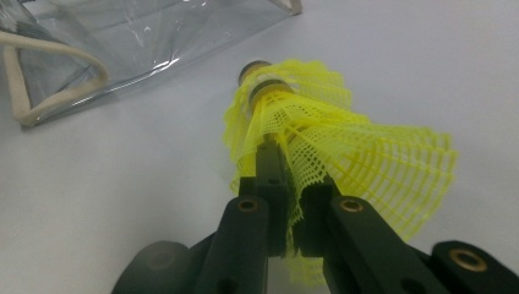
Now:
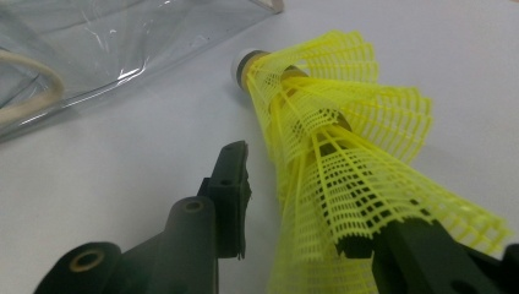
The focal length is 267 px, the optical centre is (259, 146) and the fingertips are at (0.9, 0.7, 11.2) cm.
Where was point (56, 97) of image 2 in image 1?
[102, 84]
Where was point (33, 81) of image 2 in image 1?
[85, 70]
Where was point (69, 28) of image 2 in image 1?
[114, 27]
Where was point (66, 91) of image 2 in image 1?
[110, 79]
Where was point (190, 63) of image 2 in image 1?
[212, 58]
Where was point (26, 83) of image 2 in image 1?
[80, 72]
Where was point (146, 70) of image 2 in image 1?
[174, 63]
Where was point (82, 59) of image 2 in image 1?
[123, 53]
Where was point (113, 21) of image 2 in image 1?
[150, 20]
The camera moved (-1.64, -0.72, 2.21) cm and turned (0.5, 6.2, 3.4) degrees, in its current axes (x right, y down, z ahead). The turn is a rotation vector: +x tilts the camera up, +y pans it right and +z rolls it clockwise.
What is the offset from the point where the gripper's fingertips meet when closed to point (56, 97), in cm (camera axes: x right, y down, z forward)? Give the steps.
Match in image 1: (102, 84)
Lens distortion: small
Without the rotation = (102, 84) rotated by (-0.5, -6.2, -3.4) degrees = (57, 93)
Shift in y = 93 − 97 = -4 px, too small to triangulate
Estimated depth ≈ 16.0 cm
Right of the camera = (x − centre x) × depth ÷ focal length = (56 − 259) × 16.0 ÷ 267 = -12.2 cm
Down from the camera = (y − centre y) × depth ÷ focal length = (97 − 146) × 16.0 ÷ 267 = -2.9 cm
Offset = (right, down, depth) − fingertips = (-12.2, -2.9, 16.0) − (0.9, 0.7, 11.2) = (-13.1, -3.6, 4.8) cm
Would closing now pinch that exact spot? no
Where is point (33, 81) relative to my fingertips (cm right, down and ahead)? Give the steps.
Match in image 1: (85, 70)
Lens distortion: small
Without the rotation = (85, 70) rotated by (-0.5, -6.2, -3.4) degrees = (36, 78)
Shift in x = 36 − 33 = 3 px, too small to triangulate
Estimated depth ≈ 17.4 cm
Right of the camera ≈ -14.9 cm
Down from the camera ≈ -4.3 cm
Offset = (right, down, depth) − fingertips = (-14.9, -4.3, 17.4) − (0.9, 0.7, 11.2) = (-15.8, -5.0, 6.2) cm
Would closing now pinch that exact spot? no
